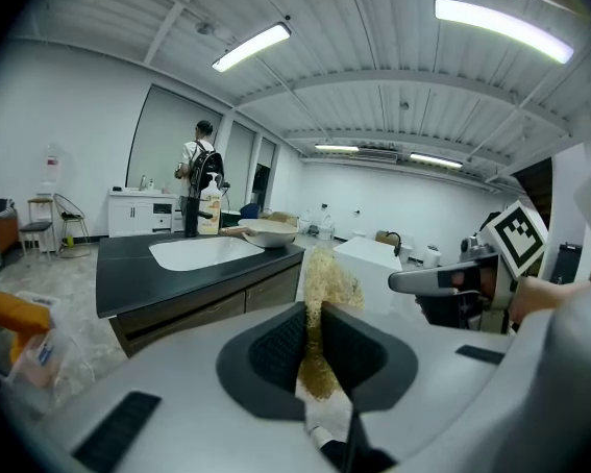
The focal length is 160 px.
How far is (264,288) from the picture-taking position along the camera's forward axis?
2.041ft

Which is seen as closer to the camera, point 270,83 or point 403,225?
point 270,83

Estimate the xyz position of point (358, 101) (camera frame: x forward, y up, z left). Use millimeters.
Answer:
(2000, 2281, -1016)

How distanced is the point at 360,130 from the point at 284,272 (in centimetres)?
363.3

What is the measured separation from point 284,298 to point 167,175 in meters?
3.061

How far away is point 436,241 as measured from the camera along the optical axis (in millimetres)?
3433

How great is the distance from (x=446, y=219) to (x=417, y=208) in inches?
35.60

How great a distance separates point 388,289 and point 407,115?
284.4 cm

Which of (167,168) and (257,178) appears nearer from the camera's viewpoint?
(167,168)

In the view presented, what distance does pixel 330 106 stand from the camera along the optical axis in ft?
7.741

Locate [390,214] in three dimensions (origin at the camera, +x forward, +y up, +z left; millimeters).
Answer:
(4051, 631, -2735)

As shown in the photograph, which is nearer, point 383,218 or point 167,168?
point 167,168

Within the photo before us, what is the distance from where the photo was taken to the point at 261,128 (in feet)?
11.619

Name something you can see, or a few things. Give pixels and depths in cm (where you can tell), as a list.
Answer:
- sponge [330, 280]
- backpack [199, 176]
- pan [267, 233]: 66.1 cm

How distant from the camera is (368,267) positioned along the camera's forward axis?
1466mm

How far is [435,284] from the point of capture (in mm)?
136

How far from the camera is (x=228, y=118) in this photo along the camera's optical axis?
280.3cm

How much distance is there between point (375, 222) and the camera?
430.3 cm
